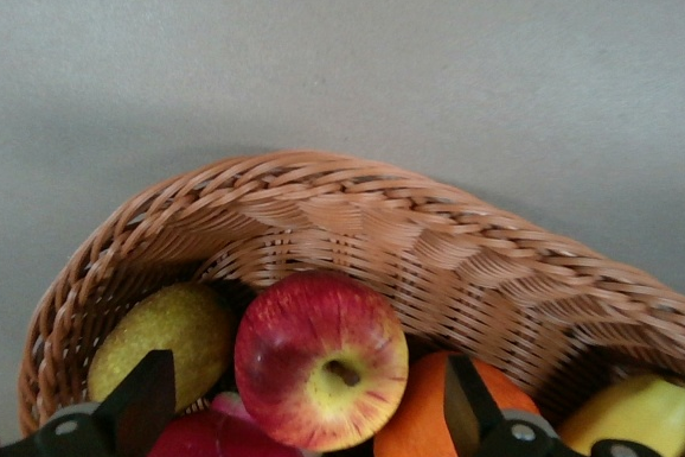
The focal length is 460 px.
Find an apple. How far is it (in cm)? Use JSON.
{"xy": [320, 341], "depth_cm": 16.7}
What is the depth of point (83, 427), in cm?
10.4
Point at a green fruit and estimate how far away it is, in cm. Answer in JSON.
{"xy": [186, 319], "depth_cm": 18.3}
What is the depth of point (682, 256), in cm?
22.4
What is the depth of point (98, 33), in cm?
22.5
